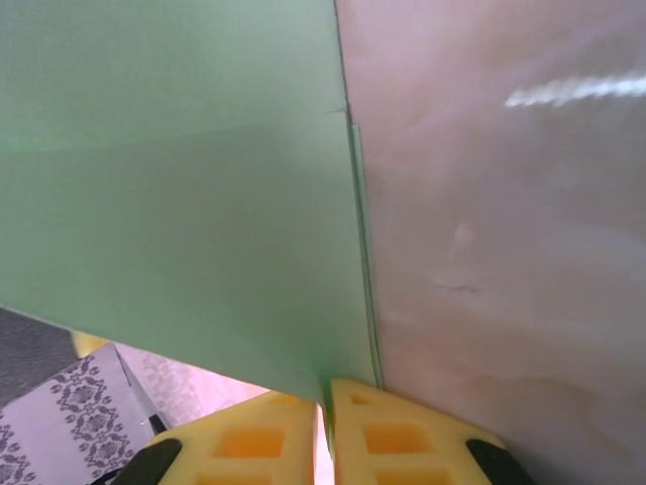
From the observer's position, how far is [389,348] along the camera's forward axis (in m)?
0.08

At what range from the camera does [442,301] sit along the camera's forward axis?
0.06 meters

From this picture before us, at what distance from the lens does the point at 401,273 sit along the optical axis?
0.225 feet

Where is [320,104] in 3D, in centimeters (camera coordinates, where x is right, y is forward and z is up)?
(0.0, 6.6, 2.4)

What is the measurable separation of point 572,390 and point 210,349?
0.237 ft

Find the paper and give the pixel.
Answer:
[172,202]

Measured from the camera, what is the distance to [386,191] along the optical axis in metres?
0.07

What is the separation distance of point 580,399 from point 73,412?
0.76m

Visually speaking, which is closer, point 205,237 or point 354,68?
point 354,68

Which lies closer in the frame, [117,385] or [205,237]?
[205,237]

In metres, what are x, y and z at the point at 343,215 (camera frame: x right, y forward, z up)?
(0.004, 0.071, 0.006)

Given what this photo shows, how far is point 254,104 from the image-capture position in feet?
0.23

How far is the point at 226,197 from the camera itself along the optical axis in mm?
82

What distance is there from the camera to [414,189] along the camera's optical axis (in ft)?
0.20

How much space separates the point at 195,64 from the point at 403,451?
8.1 centimetres

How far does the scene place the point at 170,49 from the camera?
0.08 metres

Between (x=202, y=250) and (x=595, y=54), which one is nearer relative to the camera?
(x=595, y=54)

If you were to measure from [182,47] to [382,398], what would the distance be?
77mm
